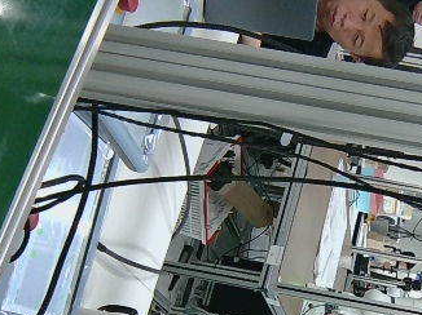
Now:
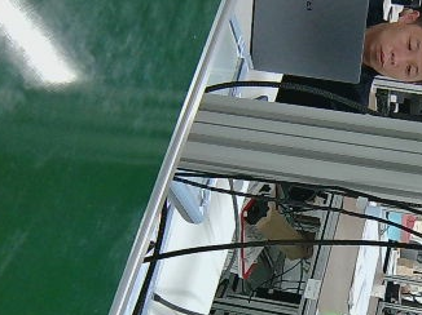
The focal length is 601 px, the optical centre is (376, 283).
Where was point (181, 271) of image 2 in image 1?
[131, 225]
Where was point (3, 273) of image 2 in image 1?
out of view
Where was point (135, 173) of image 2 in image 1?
[31, 80]
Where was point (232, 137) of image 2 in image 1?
[157, 70]
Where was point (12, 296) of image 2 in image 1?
out of view
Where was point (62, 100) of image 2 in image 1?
out of view
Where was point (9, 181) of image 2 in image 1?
out of view
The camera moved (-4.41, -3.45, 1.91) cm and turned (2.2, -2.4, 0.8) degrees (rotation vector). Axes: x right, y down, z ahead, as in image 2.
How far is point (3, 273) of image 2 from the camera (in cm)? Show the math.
Same point in image 1: out of view, so can't triangulate
Depth by eye ≈ 21.0 cm
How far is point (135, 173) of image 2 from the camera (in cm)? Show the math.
Same point in image 1: (31, 80)
Lens distortion: small
With the camera's turn undone = (31, 80) rotated by (-2.2, 2.4, -0.8) degrees = (65, 114)
Parallax in x = 65 - 135 = -70 px
Pixels from centre = 65 - 376 = -311 px
Depth = (focal length * move right - pixels from centre * move ahead) / parallax = (601 * (-4.41) - (-311) * 1.91) / (-70) = (-2650.41 - (-594.01)) / (-70) = -2056.4 / (-70) = 29.4 cm
